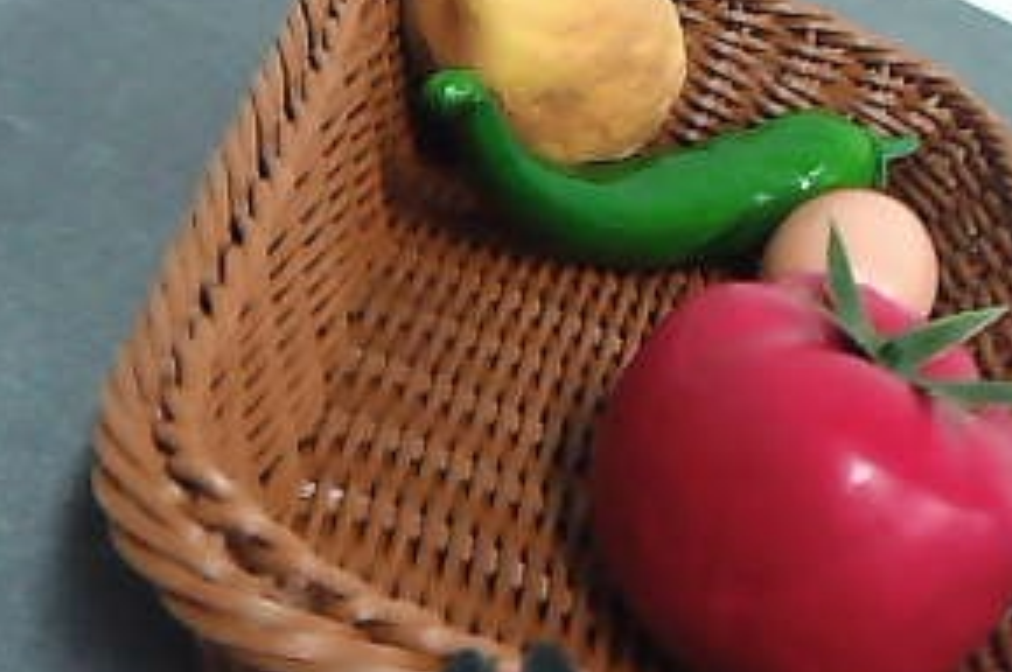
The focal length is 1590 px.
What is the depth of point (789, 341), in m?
0.272
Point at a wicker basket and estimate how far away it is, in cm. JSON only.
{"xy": [355, 390], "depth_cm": 32.0}
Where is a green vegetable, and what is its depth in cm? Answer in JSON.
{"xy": [698, 204], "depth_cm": 39.4}
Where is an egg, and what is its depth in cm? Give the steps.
Location: (891, 250)
Edge pixels: (781, 224), (937, 264)
Size in pixels = √((937 − 781)² + (264 − 224)²) = 161 px
Real size ≈ 4.0 cm
Distance from the camera = focal length × real size / size in pixels = 1590 × 4.0 / 161 = 39.5 cm
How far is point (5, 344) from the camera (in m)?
0.300
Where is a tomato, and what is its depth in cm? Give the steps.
Location: (821, 523)
Edge pixels: (630, 368), (994, 624)
Size in pixels = √((994 − 630)² + (624 − 368)²) = 445 px
Real size ≈ 7.5 cm
Distance from the camera = focal length × real size / size in pixels = 1590 × 7.5 / 445 = 26.8 cm
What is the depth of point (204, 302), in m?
0.235
